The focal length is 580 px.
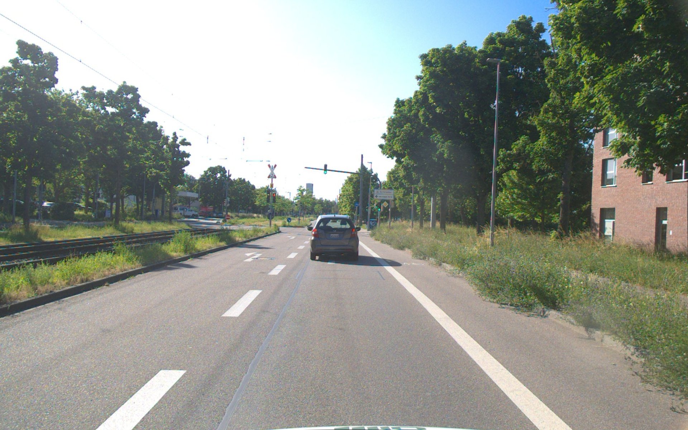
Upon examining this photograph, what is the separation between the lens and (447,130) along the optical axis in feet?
118

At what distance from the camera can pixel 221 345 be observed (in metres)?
6.81

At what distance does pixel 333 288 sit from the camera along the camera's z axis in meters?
12.0

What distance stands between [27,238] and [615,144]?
23617mm

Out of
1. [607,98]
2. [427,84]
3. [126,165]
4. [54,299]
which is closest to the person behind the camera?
[54,299]

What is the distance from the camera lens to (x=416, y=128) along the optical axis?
35573 mm

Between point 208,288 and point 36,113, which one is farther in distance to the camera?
point 36,113

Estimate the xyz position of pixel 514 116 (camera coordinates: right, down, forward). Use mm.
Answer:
(8939, -4905, 31296)

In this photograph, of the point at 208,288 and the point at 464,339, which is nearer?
the point at 464,339

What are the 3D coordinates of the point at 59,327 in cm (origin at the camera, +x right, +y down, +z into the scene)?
(-375, 143, 748)

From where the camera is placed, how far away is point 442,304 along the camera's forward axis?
10096mm

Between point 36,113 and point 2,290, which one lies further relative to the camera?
point 36,113

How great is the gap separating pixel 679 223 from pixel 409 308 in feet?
115

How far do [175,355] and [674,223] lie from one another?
39.9 meters

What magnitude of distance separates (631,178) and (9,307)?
143 feet

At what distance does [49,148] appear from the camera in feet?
86.1

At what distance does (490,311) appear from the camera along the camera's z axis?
31.3 feet

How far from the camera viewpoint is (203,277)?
44.6 ft

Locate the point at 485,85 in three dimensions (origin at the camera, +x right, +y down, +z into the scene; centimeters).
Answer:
(721, -640, 3072)

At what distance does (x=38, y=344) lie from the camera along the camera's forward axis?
257 inches

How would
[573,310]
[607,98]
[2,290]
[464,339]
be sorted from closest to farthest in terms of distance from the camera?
[464,339]
[573,310]
[2,290]
[607,98]

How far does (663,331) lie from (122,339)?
19.5 feet

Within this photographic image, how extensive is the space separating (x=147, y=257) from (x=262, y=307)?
25.7 ft
